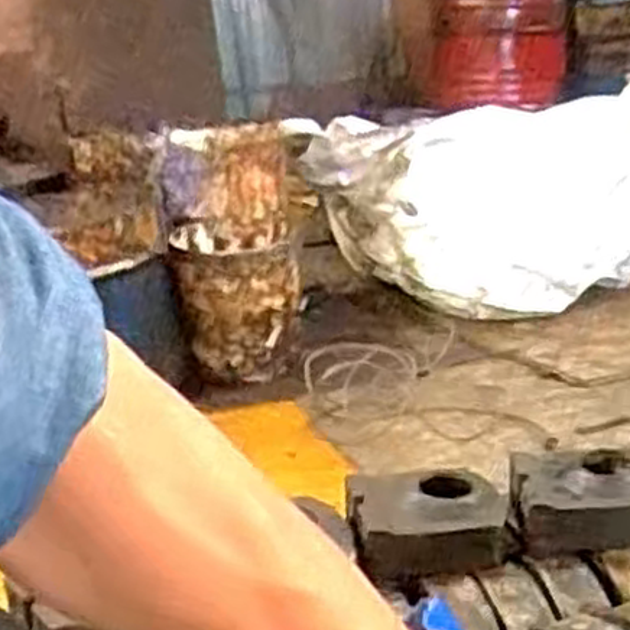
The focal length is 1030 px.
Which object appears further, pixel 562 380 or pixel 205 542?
pixel 562 380

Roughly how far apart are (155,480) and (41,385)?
0.056 metres

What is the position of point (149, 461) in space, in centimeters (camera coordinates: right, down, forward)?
(-5.5, 5.0, 35.2)

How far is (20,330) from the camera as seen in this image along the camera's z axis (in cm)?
31.6

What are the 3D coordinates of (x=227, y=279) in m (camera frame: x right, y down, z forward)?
(-0.208, -0.079, 2.585)

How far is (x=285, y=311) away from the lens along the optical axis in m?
2.741

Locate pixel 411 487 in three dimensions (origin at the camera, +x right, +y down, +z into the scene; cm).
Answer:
(12.1, 21.9, 128.6)

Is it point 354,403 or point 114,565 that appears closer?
point 114,565

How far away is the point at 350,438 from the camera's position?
218.8 cm

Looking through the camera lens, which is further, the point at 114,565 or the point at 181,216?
the point at 181,216

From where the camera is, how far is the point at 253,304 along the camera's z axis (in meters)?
2.665

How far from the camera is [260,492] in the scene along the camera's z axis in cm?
38.4

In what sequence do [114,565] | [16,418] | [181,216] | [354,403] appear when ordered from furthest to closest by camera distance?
[181,216]
[354,403]
[114,565]
[16,418]

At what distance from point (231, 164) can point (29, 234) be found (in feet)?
8.577

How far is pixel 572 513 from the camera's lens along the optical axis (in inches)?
49.27

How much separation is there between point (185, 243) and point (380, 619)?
242.6cm

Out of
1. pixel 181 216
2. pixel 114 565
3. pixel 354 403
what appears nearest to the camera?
pixel 114 565

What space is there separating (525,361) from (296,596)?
2.395m

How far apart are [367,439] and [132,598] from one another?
1.834 m

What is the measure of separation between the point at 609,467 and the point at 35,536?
106.5 centimetres

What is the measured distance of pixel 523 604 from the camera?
1.169 metres

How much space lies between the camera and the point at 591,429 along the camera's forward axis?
218.3 centimetres

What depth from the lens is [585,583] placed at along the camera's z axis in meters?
1.197
